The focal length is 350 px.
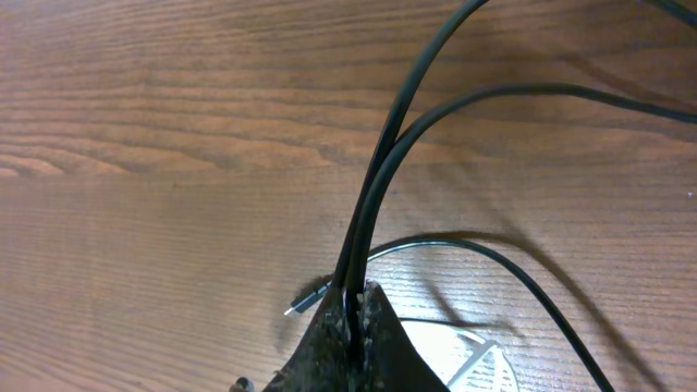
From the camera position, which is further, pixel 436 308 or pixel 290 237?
pixel 290 237

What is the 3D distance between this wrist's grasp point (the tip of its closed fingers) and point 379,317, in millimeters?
16

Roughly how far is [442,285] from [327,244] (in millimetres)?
73

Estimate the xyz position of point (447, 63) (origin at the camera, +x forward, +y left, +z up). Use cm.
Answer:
(20.2, -5.8, 7.5)

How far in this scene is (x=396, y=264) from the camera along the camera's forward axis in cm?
20.9

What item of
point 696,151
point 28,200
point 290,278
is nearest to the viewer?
point 696,151

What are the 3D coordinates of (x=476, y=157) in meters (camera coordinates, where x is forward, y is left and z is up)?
(0.196, -0.073, 0.021)

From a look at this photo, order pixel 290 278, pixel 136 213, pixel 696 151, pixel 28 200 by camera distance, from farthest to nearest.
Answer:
pixel 28 200 → pixel 136 213 → pixel 290 278 → pixel 696 151

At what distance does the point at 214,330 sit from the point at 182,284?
0.136ft

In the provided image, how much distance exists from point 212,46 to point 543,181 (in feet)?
0.771

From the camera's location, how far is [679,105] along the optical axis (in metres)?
0.167

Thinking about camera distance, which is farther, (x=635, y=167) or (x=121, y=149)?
(x=121, y=149)

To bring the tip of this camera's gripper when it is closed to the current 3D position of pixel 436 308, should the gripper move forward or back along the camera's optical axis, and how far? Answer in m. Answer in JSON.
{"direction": "forward", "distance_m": 0.106}

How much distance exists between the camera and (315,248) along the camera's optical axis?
0.226m

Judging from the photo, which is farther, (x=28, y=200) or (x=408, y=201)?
(x=28, y=200)

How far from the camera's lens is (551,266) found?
0.599 ft

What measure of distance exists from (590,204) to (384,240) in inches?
4.28

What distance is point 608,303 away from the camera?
17.4 cm

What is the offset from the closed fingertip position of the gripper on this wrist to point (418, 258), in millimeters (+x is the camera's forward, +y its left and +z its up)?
(110, -43, -2)

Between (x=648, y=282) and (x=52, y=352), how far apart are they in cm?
43.4

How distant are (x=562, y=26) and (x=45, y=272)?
16.92 inches

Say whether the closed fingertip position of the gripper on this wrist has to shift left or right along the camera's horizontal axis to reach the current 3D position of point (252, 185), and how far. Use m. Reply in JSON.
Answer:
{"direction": "left", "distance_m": 0.064}

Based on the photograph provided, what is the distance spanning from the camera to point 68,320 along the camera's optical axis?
30.0 centimetres

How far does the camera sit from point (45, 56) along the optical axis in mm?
315

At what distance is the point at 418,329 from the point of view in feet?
0.670

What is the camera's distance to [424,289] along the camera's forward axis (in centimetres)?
20.4

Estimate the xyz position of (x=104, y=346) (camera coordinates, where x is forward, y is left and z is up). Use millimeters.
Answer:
(285, 197, -124)
